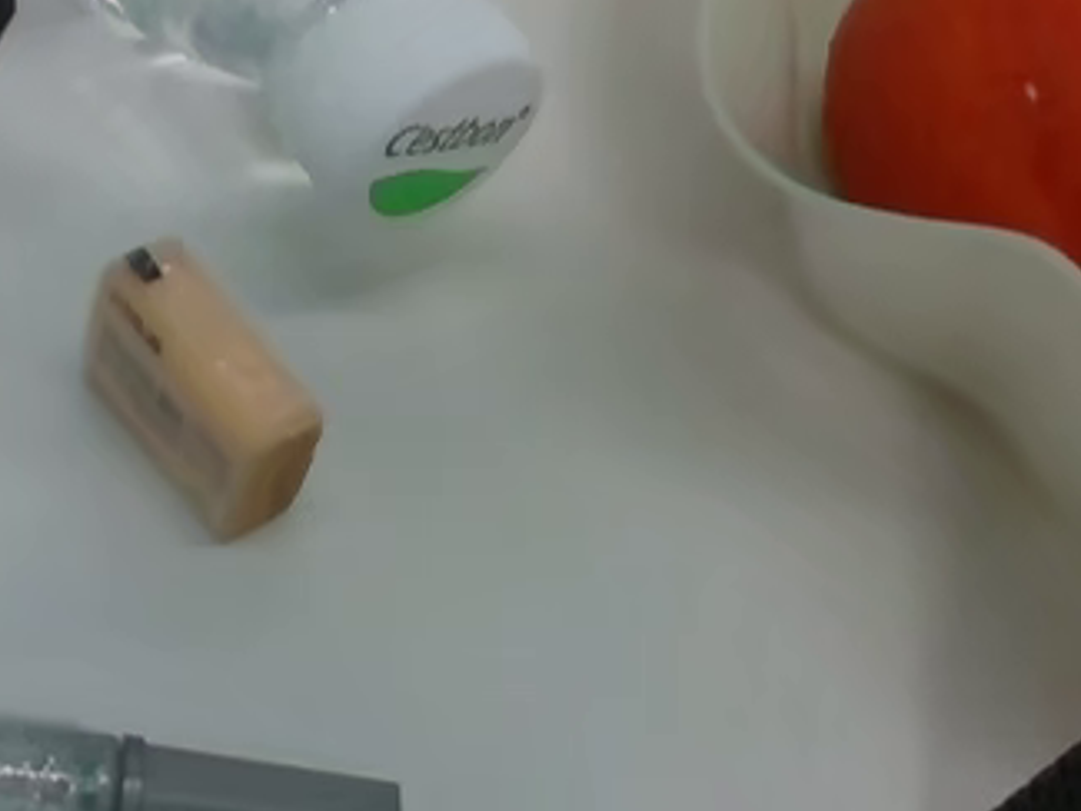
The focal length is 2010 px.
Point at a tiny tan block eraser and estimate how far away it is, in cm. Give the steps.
Location: (181, 367)
Opposite edges: (103, 273), (292, 500)
Apparent size = sqrt((292 - 103)^2 + (500 - 273)^2) = 295 px
Real size ≈ 3.6 cm
Distance from the camera = focal length * real size / apparent size = 2010 * 3.6 / 295 = 24.5 cm
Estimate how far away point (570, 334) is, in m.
0.284
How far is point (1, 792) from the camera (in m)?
0.216
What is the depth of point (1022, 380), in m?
0.250
